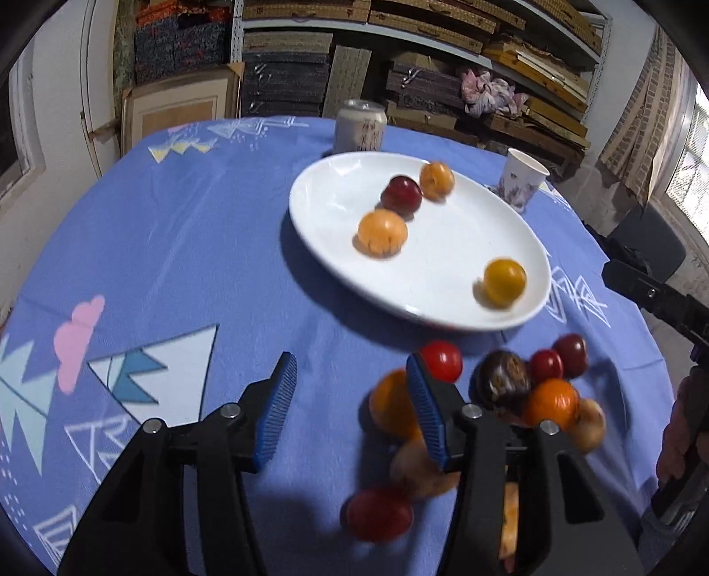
**Question:** Tell me how far into the scene point [165, 174] sits, measured from the camera.
**Answer:** 28.1cm

**Question:** From this vantage point, how far off is point [461, 108]?
**Answer:** 101.4cm

**Question:** Find the depth of point [156, 342].
**Answer:** 14.9cm

